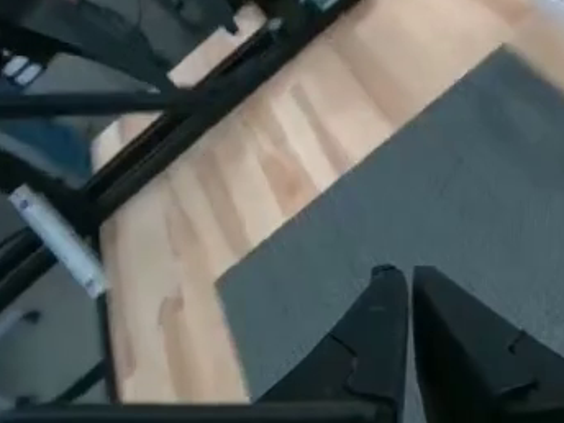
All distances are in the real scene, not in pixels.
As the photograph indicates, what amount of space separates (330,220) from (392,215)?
0.065m

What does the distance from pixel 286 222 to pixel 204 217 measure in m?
0.122

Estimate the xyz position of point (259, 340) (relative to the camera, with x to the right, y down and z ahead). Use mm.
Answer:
(-17, 112, 475)

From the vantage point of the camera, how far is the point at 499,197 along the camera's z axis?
15.44 inches

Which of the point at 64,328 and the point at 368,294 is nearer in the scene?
the point at 368,294

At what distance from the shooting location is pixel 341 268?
0.456 meters

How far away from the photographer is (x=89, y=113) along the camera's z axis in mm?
626

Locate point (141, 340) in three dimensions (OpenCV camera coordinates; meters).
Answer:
(-0.139, 0.131, 0.571)

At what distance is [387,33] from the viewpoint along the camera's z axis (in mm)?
565

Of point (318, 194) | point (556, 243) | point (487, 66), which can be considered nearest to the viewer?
point (556, 243)

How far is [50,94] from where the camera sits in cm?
61.0

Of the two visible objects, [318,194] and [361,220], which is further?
[318,194]

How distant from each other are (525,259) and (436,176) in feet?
0.366

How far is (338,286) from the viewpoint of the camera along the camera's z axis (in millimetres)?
449

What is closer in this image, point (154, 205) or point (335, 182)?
point (335, 182)

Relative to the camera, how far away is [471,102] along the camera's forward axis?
1.482 feet

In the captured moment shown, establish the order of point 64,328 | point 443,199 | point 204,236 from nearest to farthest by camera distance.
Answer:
point 443,199
point 204,236
point 64,328

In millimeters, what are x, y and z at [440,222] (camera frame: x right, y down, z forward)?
(127, 9, 415)

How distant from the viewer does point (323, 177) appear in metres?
0.520

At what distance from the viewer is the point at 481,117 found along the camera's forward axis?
437 millimetres

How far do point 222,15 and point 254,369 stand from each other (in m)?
0.326

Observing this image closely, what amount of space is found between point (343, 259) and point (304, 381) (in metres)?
0.400

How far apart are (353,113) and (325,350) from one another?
488 millimetres
